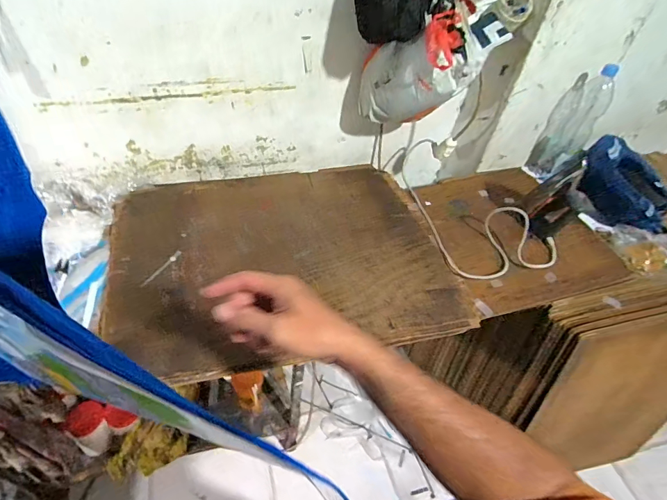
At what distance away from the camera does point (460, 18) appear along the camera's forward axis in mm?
865

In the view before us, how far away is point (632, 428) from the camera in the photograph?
1.496m

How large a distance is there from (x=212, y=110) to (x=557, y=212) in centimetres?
94.4

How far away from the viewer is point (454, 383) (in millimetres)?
1336

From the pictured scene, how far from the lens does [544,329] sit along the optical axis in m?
0.953

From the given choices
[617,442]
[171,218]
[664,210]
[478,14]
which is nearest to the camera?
[478,14]

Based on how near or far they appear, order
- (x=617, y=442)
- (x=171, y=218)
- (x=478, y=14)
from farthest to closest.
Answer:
1. (x=617, y=442)
2. (x=171, y=218)
3. (x=478, y=14)

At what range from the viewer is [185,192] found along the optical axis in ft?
3.574

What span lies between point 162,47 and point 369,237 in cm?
70.1

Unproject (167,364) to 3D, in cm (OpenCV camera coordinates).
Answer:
(-33.1, 22.7, 74.9)

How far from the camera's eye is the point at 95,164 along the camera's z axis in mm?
1079

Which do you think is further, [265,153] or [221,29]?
[265,153]

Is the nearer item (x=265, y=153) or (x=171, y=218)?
(x=171, y=218)

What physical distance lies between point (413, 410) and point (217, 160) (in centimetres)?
101.8

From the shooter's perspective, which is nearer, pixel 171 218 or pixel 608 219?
pixel 171 218

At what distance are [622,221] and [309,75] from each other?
93.4 centimetres

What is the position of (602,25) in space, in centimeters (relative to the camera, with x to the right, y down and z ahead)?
(64.3, -54.3, 101.9)

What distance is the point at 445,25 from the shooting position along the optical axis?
0.867 m

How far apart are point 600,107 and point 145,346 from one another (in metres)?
1.343

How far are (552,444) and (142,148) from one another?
180.2 centimetres

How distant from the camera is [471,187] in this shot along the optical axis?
4.115ft

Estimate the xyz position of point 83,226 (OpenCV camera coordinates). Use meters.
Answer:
(-0.648, -0.060, 0.950)

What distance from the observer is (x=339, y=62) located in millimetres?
1130
